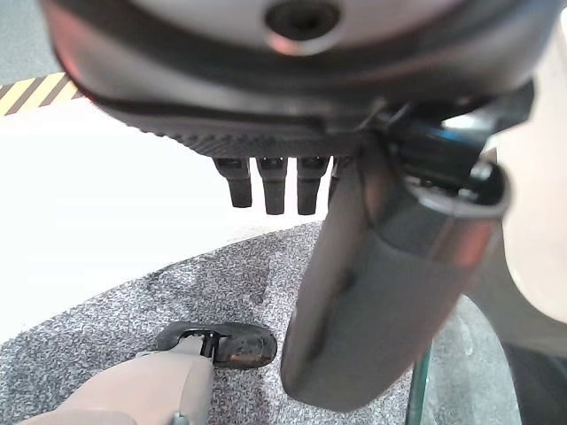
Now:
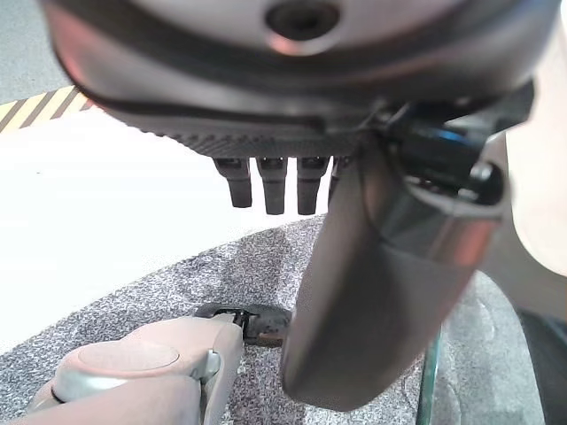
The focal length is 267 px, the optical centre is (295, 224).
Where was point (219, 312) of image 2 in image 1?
[186, 334]
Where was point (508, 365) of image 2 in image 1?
[487, 382]
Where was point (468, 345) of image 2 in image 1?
[448, 363]
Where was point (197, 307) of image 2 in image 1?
[162, 327]
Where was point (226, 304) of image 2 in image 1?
[195, 323]
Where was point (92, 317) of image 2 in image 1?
[43, 338]
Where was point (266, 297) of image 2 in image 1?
[240, 314]
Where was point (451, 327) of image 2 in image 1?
[432, 343]
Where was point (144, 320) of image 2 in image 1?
[102, 342]
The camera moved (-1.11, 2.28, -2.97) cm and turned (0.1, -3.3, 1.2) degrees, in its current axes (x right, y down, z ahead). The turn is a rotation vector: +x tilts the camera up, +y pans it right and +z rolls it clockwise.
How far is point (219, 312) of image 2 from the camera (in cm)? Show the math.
Same point in image 1: (186, 334)
Lens distortion: small
Without the rotation = (186, 334) rotated by (-0.1, 3.3, -1.2) degrees = (206, 334)
Shift in y = 334 - 312 = 22 px
Pixels from centre = 334 - 224 = 110 px
Depth = (focal length * move down - pixels from centre * move ahead) / shift = (267 * 2.28 - 110 * (-2.97)) / 22 = (608.76 - (-326.7)) / 22 = 935.46 / 22 = 42.5 cm
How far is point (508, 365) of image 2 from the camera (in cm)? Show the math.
Same point in image 1: (487, 382)
Lens distortion: small
Without the rotation = (487, 382) rotated by (-0.1, 3.3, -1.2) degrees = (515, 385)
Shift in y = 385 - 365 = 20 px
Pixels from centre = 385 - 224 = 161 px
Depth = (focal length * move down - pixels from centre * move ahead) / shift = (267 * 2.28 - 161 * (-2.97)) / 20 = (608.76 - (-478.17)) / 20 = 1086.93 / 20 = 54.3 cm
